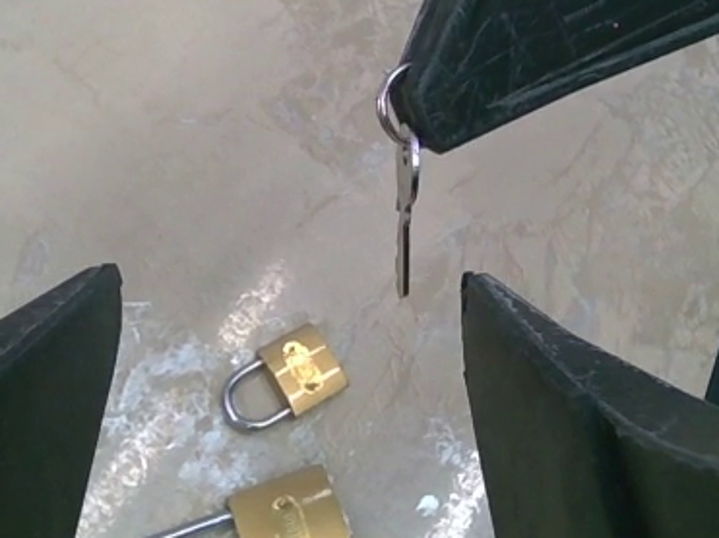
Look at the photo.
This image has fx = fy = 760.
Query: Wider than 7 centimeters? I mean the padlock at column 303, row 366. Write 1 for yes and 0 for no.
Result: 0
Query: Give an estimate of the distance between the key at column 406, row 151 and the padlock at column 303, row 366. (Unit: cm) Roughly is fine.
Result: 24 centimeters
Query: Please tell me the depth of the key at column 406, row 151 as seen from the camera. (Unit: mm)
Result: 135 millimeters
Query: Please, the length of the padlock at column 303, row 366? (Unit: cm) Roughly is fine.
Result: 6 centimeters
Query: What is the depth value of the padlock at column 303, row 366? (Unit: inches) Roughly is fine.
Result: 14 inches
